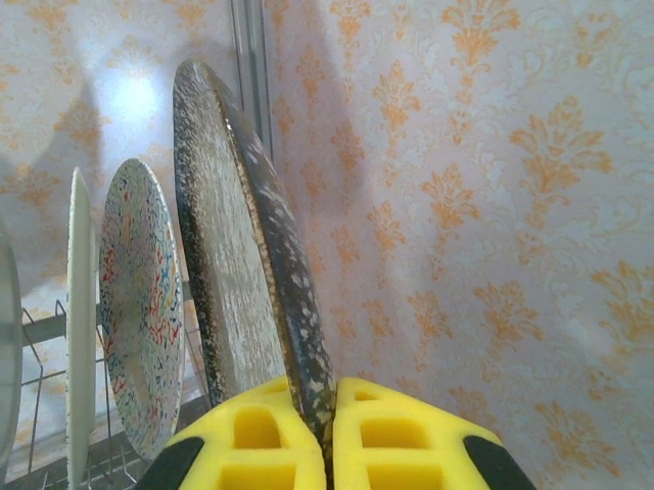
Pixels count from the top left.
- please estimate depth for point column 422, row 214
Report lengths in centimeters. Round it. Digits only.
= 34
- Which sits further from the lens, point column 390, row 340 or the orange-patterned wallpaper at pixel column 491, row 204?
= point column 390, row 340
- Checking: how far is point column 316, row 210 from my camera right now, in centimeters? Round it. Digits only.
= 51
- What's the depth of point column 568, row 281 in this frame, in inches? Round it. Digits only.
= 10
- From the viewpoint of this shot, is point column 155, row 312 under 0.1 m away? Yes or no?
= No
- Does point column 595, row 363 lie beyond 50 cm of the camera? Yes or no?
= No
